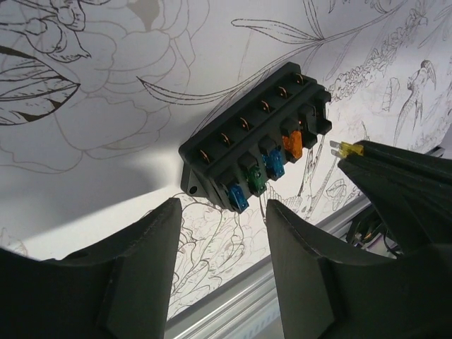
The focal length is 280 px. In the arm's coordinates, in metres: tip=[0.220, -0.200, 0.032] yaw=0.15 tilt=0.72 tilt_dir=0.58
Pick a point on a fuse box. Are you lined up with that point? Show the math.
Fuse box: pixel (242, 151)
Where the gripper would land if lowered vertically: (193, 185)
Offset right in the image ~ 0.022 m
Offset up in the image ~ 0.023 m
Image right, in the arm's axes = (cos(yaw), sin(yaw)) = (cos(0.15), sin(0.15)) = (0.989, 0.149)
Image up, in the arm's axes = (-sin(yaw), cos(yaw)) = (-0.149, 0.989)
Move = offset right * image right + offset up * image up = 0.022 * (0.989, 0.149) + 0.023 * (-0.149, 0.989) = (0.018, 0.026) m
New position = tip + move = (0.220, -0.200) + (0.018, 0.026) = (0.238, -0.174) m
Distance to move = sqrt(0.018**2 + 0.026**2) = 0.032 m
Lined up (within 0.02 m)? 0.032 >= 0.02, so no
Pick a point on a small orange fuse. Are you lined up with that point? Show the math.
Small orange fuse: pixel (292, 143)
Where the gripper would land if lowered vertically: (193, 185)
Offset right in the image ~ 0.053 m
Offset up in the image ~ 0.021 m
Image right, in the arm's axes = (cos(yaw), sin(yaw)) = (cos(0.15), sin(0.15)) = (0.989, 0.149)
Image up, in the arm's axes = (-sin(yaw), cos(yaw)) = (-0.149, 0.989)
Move = offset right * image right + offset up * image up = 0.053 * (0.989, 0.149) + 0.021 * (-0.149, 0.989) = (0.049, 0.029) m
New position = tip + move = (0.220, -0.200) + (0.049, 0.029) = (0.269, -0.171) m
Distance to move = sqrt(0.049**2 + 0.029**2) = 0.057 m
Lined up (within 0.02 m)? 0.057 >= 0.02, so no
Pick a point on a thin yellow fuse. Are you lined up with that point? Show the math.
Thin yellow fuse: pixel (346, 148)
Where the gripper would land if lowered vertically: (193, 185)
Offset right in the image ~ 0.070 m
Offset up in the image ~ 0.023 m
Image right, in the arm's axes = (cos(yaw), sin(yaw)) = (cos(0.15), sin(0.15)) = (0.989, 0.149)
Image up, in the arm's axes = (-sin(yaw), cos(yaw)) = (-0.149, 0.989)
Move = offset right * image right + offset up * image up = 0.070 * (0.989, 0.149) + 0.023 * (-0.149, 0.989) = (0.066, 0.033) m
New position = tip + move = (0.220, -0.200) + (0.066, 0.033) = (0.286, -0.167) m
Distance to move = sqrt(0.066**2 + 0.033**2) = 0.074 m
Lined up (within 0.02 m)? 0.074 >= 0.02, so no
